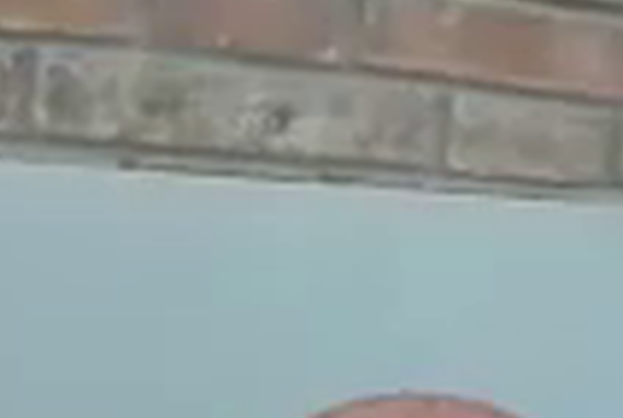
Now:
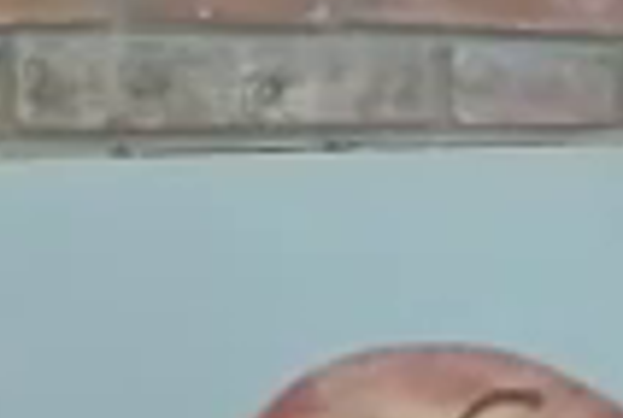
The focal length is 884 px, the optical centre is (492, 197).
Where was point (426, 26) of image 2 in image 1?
[430, 74]
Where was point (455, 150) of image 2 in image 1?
[445, 194]
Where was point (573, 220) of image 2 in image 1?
[551, 275]
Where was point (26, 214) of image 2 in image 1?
[35, 218]
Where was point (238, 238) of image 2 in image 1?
[236, 262]
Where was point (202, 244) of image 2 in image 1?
[202, 264]
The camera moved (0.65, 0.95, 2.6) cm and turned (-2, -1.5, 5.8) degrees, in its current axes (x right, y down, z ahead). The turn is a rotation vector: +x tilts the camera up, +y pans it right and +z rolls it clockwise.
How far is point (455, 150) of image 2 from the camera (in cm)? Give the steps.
In image 1: (445, 194)
Lens distortion: small
Corrected for the turn = (445, 194) rotated by (2, 1.5, -5.8) degrees = (466, 167)
Shift in y = 167 - 150 = 17 px
Pixels from centre = 167 - 197 = -30 px
Depth = (focal length * move down - pixels from centre * move ahead) / shift = (884 * 0.95 - (-30) * 2.6) / 17 = (839.8 - (-78)) / 17 = 917.8 / 17 = 54.0 cm
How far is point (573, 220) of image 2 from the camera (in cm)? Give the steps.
In image 1: (551, 275)
Lens distortion: small
Corrected for the turn = (551, 275) rotated by (2, 1.5, -5.8) degrees = (580, 237)
Shift in y = 237 - 220 = 17 px
Pixels from centre = 237 - 197 = 40 px
Depth = (focal length * move down - pixels from centre * move ahead) / shift = (884 * 0.95 - 40 * 2.6) / 17 = (839.8 - 104) / 17 = 735.8 / 17 = 43.3 cm
